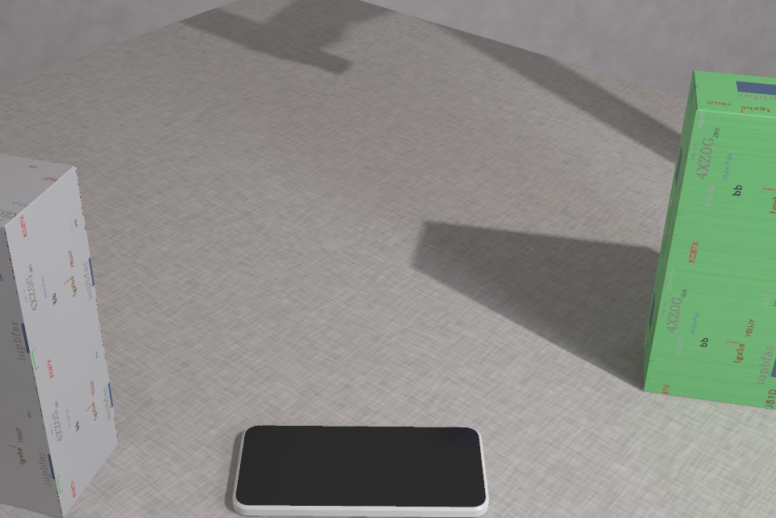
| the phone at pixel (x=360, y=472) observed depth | 26.4 inches |
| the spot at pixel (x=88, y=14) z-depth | 110.4 inches |
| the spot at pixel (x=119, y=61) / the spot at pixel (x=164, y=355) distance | 21.6 inches |
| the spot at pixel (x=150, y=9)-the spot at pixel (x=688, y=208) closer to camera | The spot at pixel (x=688, y=208) |
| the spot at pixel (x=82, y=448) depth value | 25.6 inches |
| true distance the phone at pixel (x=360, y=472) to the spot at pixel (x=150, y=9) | 92.9 inches |
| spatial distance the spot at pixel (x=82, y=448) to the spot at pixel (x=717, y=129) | 16.6 inches |
